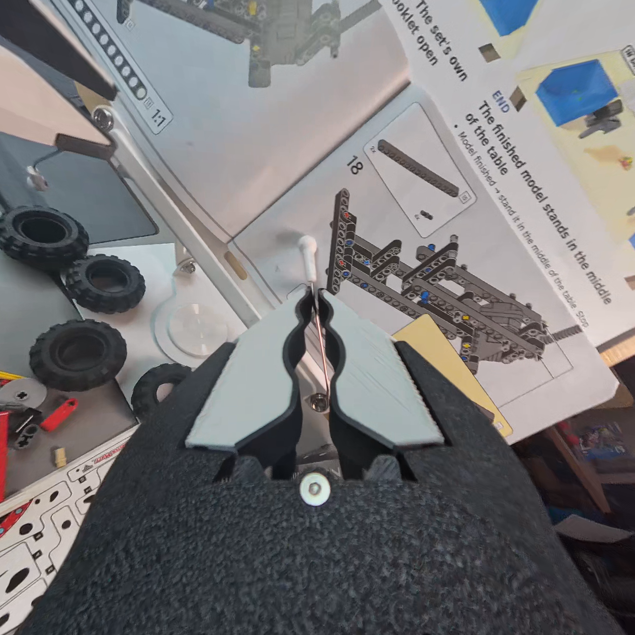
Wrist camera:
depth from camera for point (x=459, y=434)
66 mm.

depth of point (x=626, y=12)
115 mm.

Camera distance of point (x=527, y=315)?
140 mm.

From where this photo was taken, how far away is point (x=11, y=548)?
160 mm.

